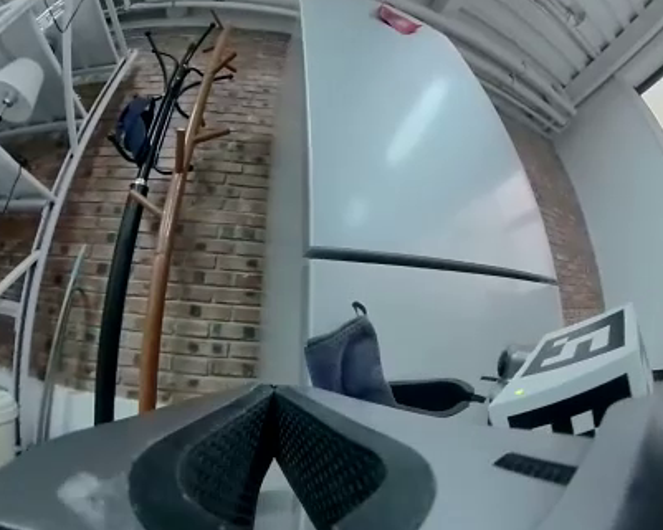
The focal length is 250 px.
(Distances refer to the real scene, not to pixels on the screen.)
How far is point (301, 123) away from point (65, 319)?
2.776 feet

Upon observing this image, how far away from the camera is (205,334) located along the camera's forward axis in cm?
71.3

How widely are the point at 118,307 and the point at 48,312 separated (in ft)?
1.61

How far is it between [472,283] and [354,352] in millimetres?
201

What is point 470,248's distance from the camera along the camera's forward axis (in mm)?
326

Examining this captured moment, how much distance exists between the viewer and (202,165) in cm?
86.5

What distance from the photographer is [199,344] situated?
69.7 centimetres

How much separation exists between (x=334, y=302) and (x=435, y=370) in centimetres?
13.7

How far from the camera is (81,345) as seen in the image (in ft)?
1.77

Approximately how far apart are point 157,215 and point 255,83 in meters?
1.10

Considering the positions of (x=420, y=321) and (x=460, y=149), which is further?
(x=460, y=149)

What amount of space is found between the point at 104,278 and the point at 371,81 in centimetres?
94.1

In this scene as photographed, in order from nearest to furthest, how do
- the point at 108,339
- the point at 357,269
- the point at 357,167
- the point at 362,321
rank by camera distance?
the point at 362,321, the point at 357,269, the point at 357,167, the point at 108,339

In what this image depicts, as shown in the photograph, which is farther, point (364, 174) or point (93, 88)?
point (93, 88)

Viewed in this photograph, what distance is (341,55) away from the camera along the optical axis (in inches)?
14.88

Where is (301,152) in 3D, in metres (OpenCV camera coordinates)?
(-0.033, -0.140, 0.295)

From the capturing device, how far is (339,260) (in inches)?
10.01

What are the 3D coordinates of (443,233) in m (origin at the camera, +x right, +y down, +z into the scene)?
(0.141, -0.038, 0.314)

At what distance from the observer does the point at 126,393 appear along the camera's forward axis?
0.56m

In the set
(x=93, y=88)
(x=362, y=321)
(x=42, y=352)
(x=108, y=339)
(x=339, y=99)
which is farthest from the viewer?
(x=93, y=88)

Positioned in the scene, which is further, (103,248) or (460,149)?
(103,248)

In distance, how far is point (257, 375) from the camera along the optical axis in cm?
73.8

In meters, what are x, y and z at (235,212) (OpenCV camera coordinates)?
(-0.347, -0.199, 0.862)
